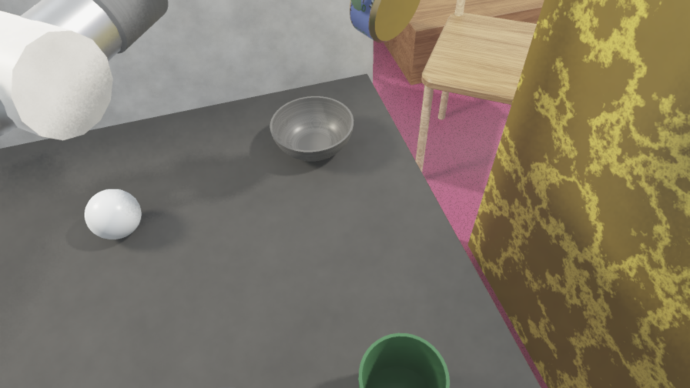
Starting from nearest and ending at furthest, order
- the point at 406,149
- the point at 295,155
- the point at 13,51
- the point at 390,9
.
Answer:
the point at 13,51 < the point at 390,9 < the point at 295,155 < the point at 406,149

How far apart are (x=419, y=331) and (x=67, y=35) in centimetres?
43.7

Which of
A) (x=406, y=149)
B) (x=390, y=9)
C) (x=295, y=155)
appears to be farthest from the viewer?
(x=406, y=149)

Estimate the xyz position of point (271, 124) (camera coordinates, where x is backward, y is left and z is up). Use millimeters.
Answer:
(-681, 111, 105)

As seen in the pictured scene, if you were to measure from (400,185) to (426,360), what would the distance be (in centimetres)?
27.7

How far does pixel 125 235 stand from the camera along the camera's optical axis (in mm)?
598

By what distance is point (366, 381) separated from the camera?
0.465 meters

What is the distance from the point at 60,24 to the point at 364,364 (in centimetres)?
37.6

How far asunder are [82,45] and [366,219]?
1.284ft

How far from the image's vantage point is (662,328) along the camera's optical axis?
0.763 meters

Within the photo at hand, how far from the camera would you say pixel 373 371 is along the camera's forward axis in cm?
47.1

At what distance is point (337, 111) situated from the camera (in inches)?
28.29

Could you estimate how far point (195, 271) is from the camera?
0.577 meters

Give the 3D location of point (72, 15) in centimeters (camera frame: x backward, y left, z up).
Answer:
(-34.7, 21.0, 13.7)

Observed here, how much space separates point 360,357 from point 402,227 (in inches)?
7.31

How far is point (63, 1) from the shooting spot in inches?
13.71

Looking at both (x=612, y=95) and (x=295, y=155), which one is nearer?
(x=295, y=155)

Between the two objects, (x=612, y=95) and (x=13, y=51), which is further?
(x=612, y=95)

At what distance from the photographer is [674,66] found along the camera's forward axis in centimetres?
63.0

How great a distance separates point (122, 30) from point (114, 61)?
35.8 cm

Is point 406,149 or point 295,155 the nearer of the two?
point 295,155

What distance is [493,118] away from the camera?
1.888 metres

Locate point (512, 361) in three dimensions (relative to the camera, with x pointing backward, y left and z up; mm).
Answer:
(-491, -182, -182)
